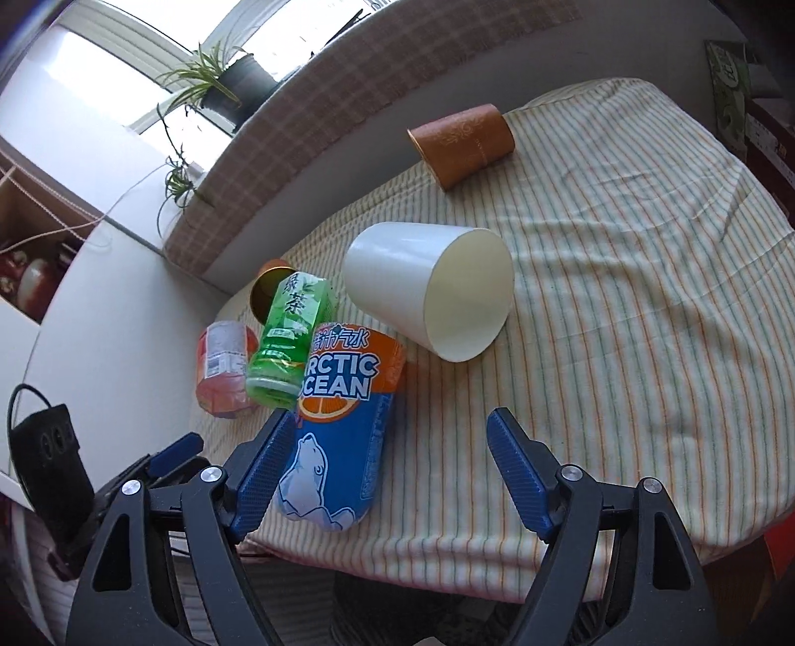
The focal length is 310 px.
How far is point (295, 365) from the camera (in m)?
0.230
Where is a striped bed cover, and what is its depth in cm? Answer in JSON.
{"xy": [641, 353], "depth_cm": 11.8}
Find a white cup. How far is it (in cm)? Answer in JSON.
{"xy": [440, 283], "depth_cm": 14.0}
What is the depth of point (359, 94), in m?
0.335
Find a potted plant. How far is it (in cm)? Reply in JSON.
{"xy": [233, 90], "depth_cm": 36.9}
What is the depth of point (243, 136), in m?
0.377
